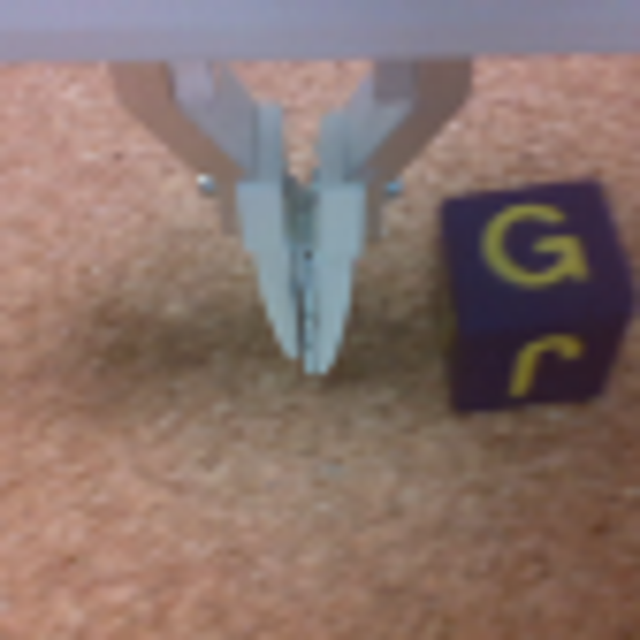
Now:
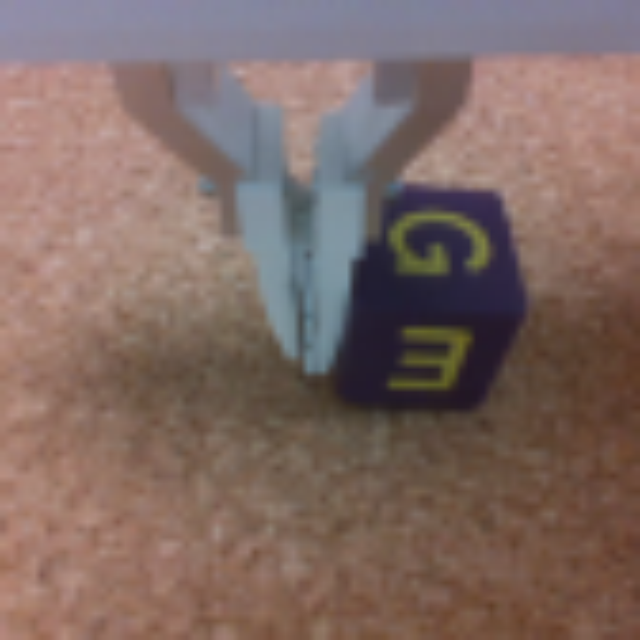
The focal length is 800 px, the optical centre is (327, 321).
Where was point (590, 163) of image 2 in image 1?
out of view
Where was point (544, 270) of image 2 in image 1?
out of view
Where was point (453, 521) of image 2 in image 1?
out of view
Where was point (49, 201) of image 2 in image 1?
out of view
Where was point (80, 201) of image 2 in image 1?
out of view
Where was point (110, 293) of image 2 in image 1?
out of view
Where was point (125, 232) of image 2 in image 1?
out of view
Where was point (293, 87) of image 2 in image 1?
out of view
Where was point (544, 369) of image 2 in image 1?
out of view
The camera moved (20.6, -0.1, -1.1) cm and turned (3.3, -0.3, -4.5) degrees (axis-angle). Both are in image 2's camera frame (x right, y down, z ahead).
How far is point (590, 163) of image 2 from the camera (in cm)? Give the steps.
Same point in image 1: out of view, so can't triangulate
Estimated depth: about 23.6 cm
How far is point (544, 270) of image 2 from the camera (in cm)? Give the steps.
Same point in image 1: out of view, so can't triangulate
Estimated depth: about 21.0 cm
